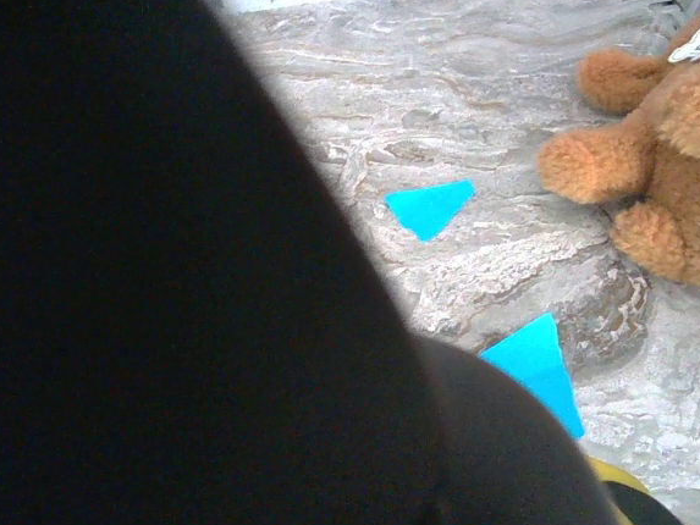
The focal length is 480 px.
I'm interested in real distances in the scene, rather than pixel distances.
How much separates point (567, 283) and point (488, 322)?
0.199ft

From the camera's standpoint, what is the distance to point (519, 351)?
0.940 feet

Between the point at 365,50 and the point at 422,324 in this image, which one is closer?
the point at 422,324

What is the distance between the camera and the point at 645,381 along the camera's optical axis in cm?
27.2

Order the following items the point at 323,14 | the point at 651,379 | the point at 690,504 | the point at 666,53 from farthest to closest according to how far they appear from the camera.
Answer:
the point at 323,14
the point at 666,53
the point at 651,379
the point at 690,504

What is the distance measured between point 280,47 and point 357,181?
0.185 metres

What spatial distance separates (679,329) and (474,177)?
167mm

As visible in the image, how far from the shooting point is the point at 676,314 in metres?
0.289

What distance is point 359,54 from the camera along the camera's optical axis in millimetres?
439

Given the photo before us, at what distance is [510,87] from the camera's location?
1.315ft

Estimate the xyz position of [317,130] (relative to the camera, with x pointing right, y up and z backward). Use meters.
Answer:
(-0.027, 0.111, -0.396)

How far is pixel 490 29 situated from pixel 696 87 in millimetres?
259

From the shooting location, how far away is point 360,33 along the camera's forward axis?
454 millimetres

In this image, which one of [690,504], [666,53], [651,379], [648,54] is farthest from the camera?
[648,54]

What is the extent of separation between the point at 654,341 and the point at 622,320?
0.021 meters

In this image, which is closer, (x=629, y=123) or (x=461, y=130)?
(x=629, y=123)

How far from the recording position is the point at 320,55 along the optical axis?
44.3 cm

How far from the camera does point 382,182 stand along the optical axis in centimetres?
36.2

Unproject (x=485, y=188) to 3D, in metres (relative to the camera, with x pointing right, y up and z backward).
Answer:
(0.101, 0.055, -0.350)

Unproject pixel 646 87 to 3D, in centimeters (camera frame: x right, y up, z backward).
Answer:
(22.9, 13.6, -35.5)

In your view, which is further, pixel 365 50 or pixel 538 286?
pixel 365 50

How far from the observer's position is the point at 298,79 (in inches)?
16.90

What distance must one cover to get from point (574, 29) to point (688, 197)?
0.246 m
